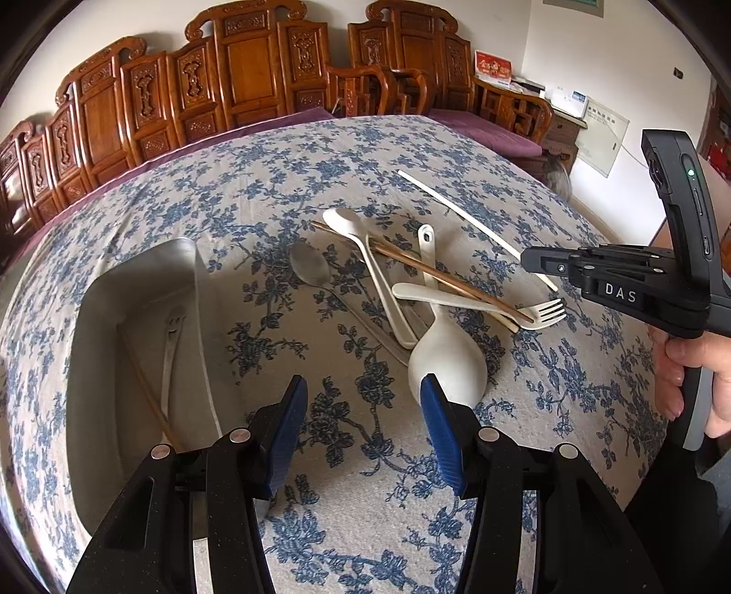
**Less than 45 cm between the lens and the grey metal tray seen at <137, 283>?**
yes

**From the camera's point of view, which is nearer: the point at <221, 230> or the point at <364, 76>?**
That would be the point at <221, 230>.

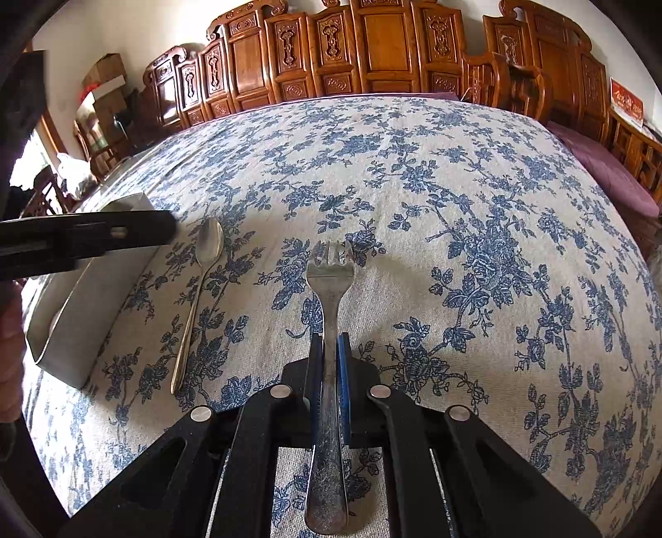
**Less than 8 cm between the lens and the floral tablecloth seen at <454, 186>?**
no

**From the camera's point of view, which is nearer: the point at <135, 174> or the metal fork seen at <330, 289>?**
That would be the metal fork seen at <330, 289>.

